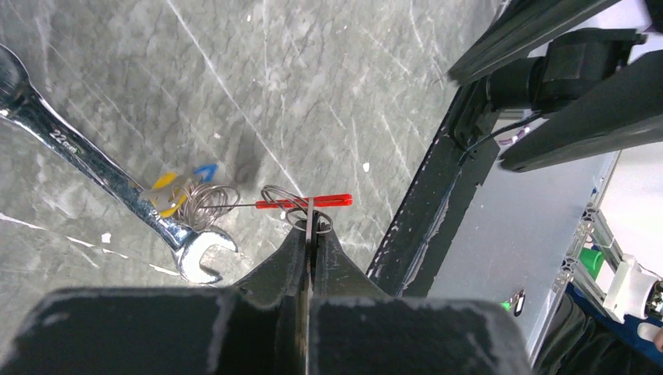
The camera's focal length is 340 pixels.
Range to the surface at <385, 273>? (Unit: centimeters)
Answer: around 41.2 centimeters
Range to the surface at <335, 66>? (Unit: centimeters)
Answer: around 32.4 centimeters
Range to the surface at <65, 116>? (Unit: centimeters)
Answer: around 22.0 centimeters
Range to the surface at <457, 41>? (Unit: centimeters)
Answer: around 41.2 centimeters
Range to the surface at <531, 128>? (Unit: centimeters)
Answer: around 51.5 centimeters
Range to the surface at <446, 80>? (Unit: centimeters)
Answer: around 41.2 centimeters
